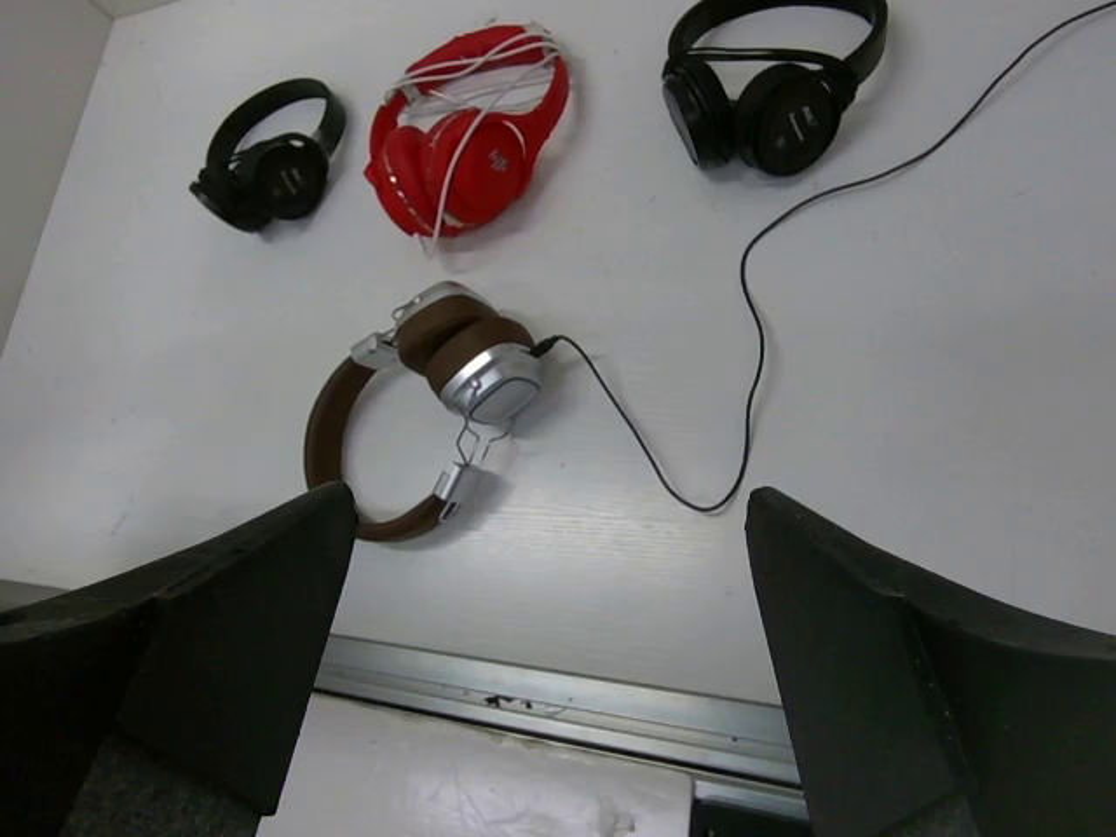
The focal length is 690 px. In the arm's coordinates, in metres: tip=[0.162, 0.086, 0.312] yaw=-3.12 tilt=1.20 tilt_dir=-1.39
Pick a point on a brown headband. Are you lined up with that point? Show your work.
Brown headband: at (323, 445)
Where the gripper would land if lowered vertically: (751, 580)
Gap right in the image ≈ -0.316 m
Gap up in the image ≈ 0.108 m
Image right, in the arm's axes = (cos(yaw), sin(yaw)) = (cos(-3.12), sin(-3.12)) = (-1.000, -0.022)
Image up, in the arm's axes = (-sin(yaw), cos(yaw)) = (0.022, -1.000)
Move = gap right × image right + gap up × image up = -0.316 × (-1.000, -0.022) + 0.108 × (0.022, -1.000) = (0.318, -0.101) m
Goal = tip + move = (0.162, 0.086) + (0.318, -0.101) = (0.480, -0.015) m
Distance to move = √(0.318² + (-0.101)²) = 0.334 m
Lined up (within 0.02 m)? 0.334 ≥ 0.02, so no
